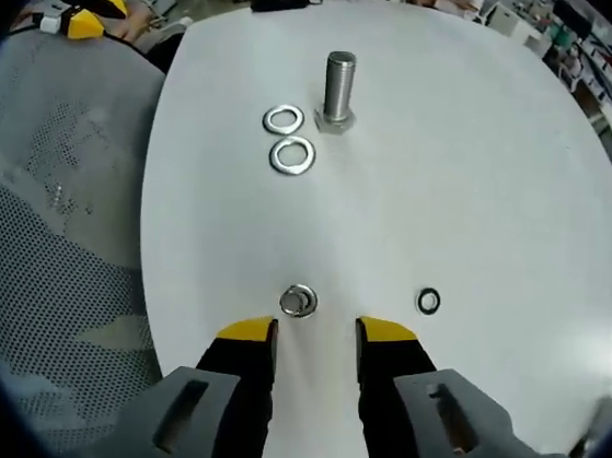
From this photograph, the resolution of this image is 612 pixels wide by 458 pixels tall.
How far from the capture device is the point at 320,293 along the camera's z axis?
142mm

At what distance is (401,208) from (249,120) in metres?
0.15

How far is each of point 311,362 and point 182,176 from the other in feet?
0.56

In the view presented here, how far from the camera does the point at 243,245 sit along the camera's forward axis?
5.99 inches

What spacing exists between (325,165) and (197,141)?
0.385ft

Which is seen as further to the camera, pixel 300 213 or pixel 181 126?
pixel 181 126

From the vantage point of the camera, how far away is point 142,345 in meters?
0.14

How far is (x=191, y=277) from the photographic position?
146 millimetres

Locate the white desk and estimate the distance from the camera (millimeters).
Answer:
[487,173], 167 millimeters

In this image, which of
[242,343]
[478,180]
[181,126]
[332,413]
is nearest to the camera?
[242,343]

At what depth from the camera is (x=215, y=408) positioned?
0.05 meters

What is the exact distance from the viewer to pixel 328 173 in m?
0.17

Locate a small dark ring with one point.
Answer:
[429,301]

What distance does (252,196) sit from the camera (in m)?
0.16

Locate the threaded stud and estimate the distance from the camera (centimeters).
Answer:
[339, 89], 14.0 centimeters

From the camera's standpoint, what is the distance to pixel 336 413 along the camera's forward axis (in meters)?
0.12

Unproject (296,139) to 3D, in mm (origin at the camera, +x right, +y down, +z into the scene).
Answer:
(-8, -72, 176)

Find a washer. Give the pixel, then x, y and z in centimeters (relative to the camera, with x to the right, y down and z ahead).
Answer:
[297,301], at (-0.5, 4.5, 14.0)

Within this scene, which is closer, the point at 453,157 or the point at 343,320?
the point at 343,320

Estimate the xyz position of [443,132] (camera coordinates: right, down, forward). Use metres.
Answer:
(0.133, -0.091, 0.181)

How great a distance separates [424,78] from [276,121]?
191mm
